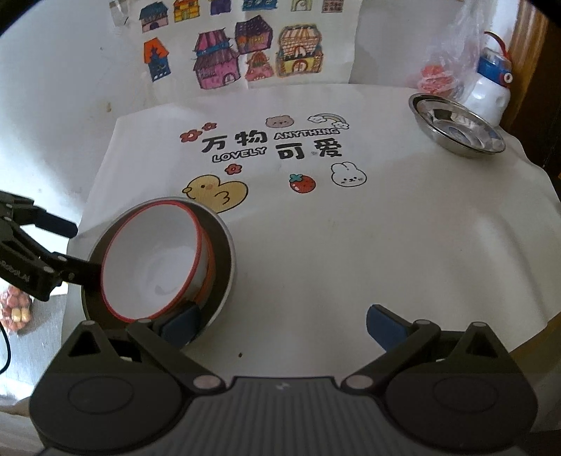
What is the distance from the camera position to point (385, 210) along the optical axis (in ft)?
0.826

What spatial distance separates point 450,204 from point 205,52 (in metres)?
0.427

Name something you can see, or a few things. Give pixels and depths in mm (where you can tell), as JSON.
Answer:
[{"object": "white bottle", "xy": [489, 89]}, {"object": "steel plate", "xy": [458, 128], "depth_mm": 328}, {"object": "plastic bag", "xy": [445, 60], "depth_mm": 319}]

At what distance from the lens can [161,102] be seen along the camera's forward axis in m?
0.384

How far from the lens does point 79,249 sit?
231 mm

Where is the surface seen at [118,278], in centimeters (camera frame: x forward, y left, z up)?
(15.1, 11.3, -2.4)

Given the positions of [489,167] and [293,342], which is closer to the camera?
[293,342]

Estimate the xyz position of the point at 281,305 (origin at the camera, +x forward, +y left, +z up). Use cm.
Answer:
(20.3, 0.2, -4.9)

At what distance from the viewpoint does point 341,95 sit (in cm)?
38.6

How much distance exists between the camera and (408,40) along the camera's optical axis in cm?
34.1

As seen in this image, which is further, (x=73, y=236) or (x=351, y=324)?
(x=73, y=236)

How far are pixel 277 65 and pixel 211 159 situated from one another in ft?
0.759

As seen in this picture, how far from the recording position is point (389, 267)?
8.59 inches

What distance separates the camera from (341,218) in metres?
0.247

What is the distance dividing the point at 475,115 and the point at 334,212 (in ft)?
1.172

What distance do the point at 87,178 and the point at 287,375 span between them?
61.0 cm

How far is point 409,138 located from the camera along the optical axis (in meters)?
0.322

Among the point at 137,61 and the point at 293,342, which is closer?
the point at 293,342
